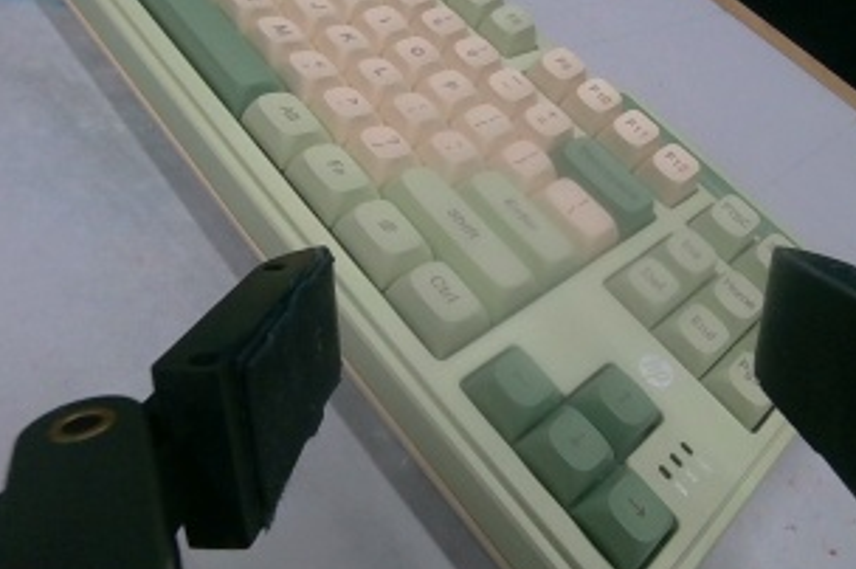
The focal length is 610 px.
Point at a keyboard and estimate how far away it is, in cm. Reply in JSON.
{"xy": [404, 133], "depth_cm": 18.8}
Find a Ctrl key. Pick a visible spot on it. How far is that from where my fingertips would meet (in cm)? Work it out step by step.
Where the fingertips would meet: at (548, 303), depth ≈ 11.2 cm
Ctrl key: at (440, 308), depth ≈ 15.0 cm
Forward = object depth - fingertip depth = 15.0 - 11.2 = 3.8 cm
Right of the fingertips ≈ -2.3 cm
Down from the fingertips ≈ 0.3 cm
Straight-line distance = √(forward² + right² + down²) = √(3.8² + (-2.3)² + 0.3²) = 4.5 cm
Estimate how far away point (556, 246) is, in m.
0.174
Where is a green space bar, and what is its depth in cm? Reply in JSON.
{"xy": [195, 23], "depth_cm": 18.6}
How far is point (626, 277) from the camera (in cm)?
17.9
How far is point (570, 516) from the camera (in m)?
0.137
